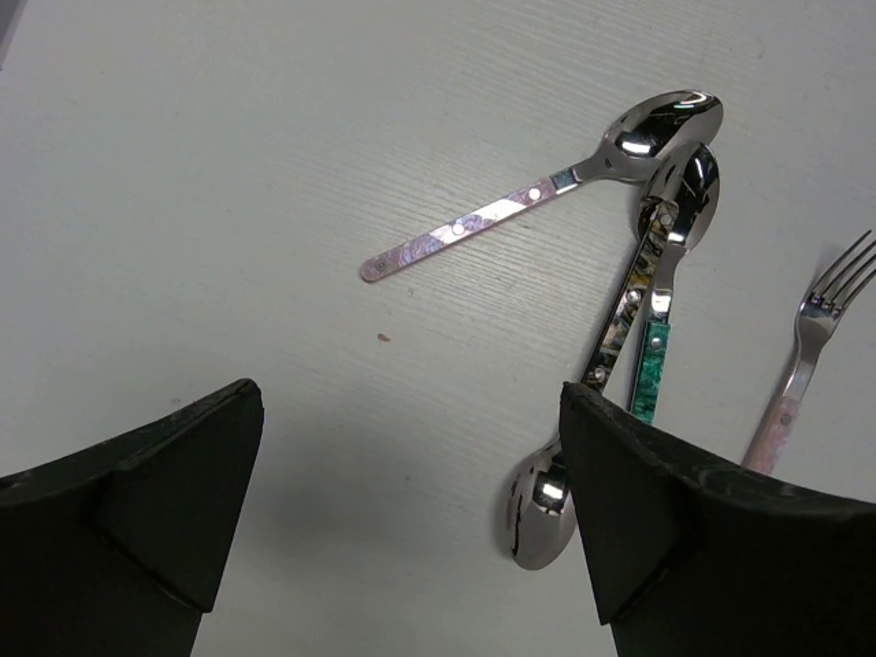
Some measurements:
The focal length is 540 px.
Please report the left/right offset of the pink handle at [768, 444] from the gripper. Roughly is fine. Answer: 20 cm to the right.
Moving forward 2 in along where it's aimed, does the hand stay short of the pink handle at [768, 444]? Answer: Yep.
